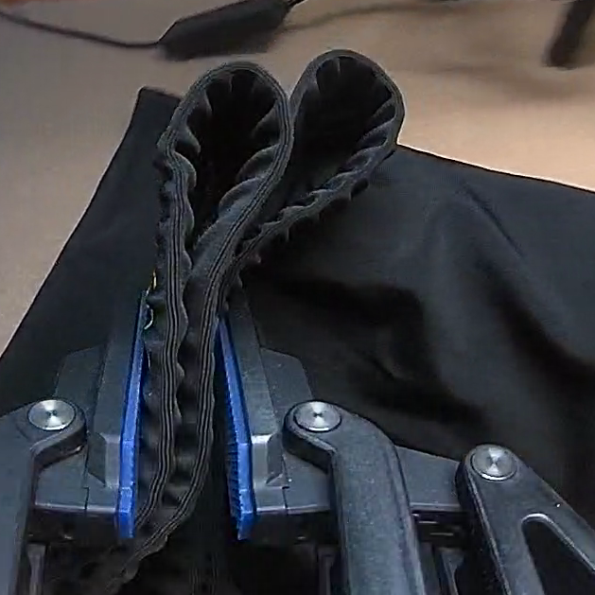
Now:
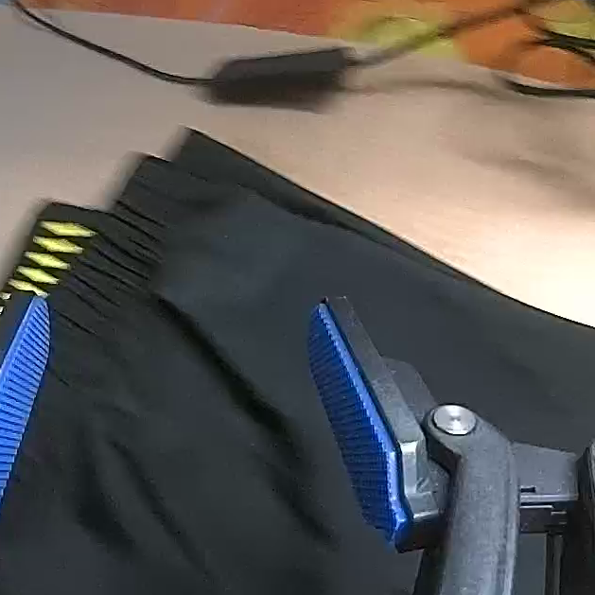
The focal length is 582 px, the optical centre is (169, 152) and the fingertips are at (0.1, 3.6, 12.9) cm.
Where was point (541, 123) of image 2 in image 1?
[471, 28]
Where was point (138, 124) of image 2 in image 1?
[109, 93]
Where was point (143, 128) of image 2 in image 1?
[114, 95]
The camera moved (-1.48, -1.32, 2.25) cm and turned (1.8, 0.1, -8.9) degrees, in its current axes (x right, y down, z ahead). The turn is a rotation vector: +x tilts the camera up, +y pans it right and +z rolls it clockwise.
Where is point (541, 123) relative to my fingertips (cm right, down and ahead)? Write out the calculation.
Same point in image 1: (471, 28)
Lens distortion: too large to triangulate
Depth by eye ≈ 20.8 cm
Right of the camera ≈ 15.6 cm
Down from the camera ≈ -1.2 cm
From the fingertips = (right, down, depth) − fingertips = (15.6, -1.2, 20.8) − (0.1, 3.6, 12.9) = (15.5, -4.8, 7.9) cm
Between the fingers? no
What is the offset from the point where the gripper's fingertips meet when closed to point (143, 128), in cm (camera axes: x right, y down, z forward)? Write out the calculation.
Same point in image 1: (114, 95)
Lens distortion: small
With the camera's turn undone = (114, 95) rotated by (-1.8, -0.1, 8.9) degrees = (121, 105)
Disparity in y = 105 − 128 = -23 px
Pixels from centre = 105 − 152 = -47 px
Depth = (focal length × move down − pixels from centre × move ahead) / disparity = (582 × (-1.32) − (-47) × 2.25) / (-23) = (-768.24 − (-105.75)) / (-23) = -662.49 / (-23) = 28.8 cm
Right of the camera = (x − centre x) × depth / focal length = (143 − 169) × 28.8 / 582 = -1.3 cm
Down from the camera = (y − centre y) × depth / focal length = (128 − 152) × 28.8 / 582 = -1.2 cm
From the fingertips = (right, down, depth) − fingertips = (-1.3, -1.2, 28.8) − (0.1, 3.6, 12.9) = (-1.4, -4.8, 15.9) cm
Between the fingers? no
